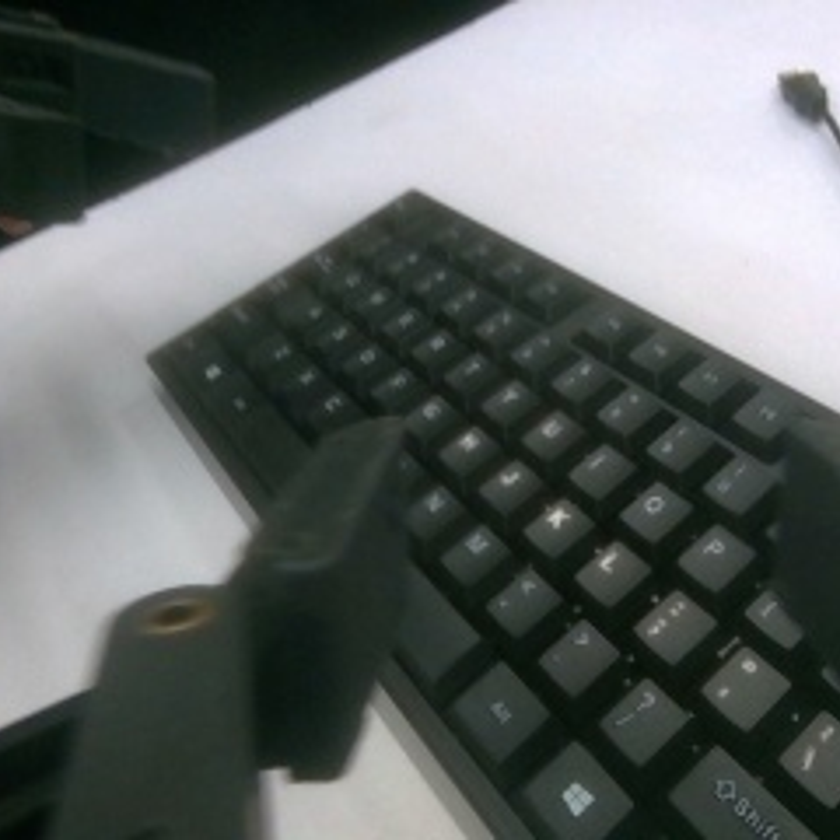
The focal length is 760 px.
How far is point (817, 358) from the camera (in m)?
0.236
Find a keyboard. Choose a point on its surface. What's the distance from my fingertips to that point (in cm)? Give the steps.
Where the fingertips would meet: pixel (584, 464), depth: about 11.2 cm
Keyboard: pixel (614, 691), depth: about 15.8 cm
Forward = object depth - fingertip depth = 15.8 - 11.2 = 4.6 cm
Right of the fingertips: about 1.0 cm
Down from the fingertips: about 5.0 cm
Total distance = sqrt(forward^2 + right^2 + down^2) = sqrt(4.6^2 + 1.0^2 + 5.0^2) = 6.9 cm
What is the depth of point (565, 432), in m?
0.205
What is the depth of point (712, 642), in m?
0.159
